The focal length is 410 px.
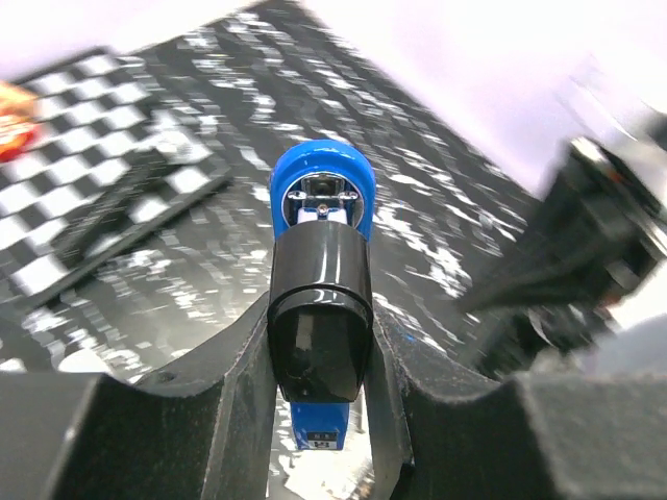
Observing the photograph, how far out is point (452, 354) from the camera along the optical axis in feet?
1.87

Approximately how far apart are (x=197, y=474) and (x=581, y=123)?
761 millimetres

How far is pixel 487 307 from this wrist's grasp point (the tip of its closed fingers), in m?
0.17

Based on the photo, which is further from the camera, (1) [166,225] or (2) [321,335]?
(1) [166,225]

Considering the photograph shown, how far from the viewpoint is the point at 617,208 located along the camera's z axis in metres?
0.20

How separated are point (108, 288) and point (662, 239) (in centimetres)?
53.1

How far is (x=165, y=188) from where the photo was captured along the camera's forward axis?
55.9cm

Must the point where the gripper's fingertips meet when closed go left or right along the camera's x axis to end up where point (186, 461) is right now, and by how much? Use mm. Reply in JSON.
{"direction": "left", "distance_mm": 18}

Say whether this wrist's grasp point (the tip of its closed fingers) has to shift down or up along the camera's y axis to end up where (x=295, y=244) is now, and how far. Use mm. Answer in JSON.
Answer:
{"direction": "up", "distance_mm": 21}

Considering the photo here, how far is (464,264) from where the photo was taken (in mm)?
644

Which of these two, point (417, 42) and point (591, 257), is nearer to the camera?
point (591, 257)

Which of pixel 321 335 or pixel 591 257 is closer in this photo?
pixel 321 335

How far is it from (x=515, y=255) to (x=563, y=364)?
373 mm

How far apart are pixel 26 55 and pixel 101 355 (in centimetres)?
44.7

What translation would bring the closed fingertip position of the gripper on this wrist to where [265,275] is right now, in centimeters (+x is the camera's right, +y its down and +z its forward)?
(-8.1, 1.2, 40.9)

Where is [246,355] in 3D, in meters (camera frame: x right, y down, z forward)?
(-0.018, 0.023, 0.090)

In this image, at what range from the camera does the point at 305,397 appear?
4.96 inches

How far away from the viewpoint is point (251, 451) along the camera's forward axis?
0.10 metres

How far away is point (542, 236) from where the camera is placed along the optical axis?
0.24m

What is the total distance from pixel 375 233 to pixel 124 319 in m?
0.37

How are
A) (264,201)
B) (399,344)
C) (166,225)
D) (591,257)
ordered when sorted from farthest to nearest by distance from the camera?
(264,201)
(166,225)
(591,257)
(399,344)

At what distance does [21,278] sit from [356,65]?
66.4 cm

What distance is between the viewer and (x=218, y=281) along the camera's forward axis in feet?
1.77

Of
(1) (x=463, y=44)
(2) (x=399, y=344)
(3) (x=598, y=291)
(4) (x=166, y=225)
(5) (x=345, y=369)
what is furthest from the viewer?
(1) (x=463, y=44)

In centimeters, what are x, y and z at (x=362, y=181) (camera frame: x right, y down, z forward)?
(1.3, -2.5, 14.1)

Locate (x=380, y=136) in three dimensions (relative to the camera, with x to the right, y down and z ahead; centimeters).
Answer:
(9.8, -20.7, 72.6)

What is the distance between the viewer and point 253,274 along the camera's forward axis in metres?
0.55
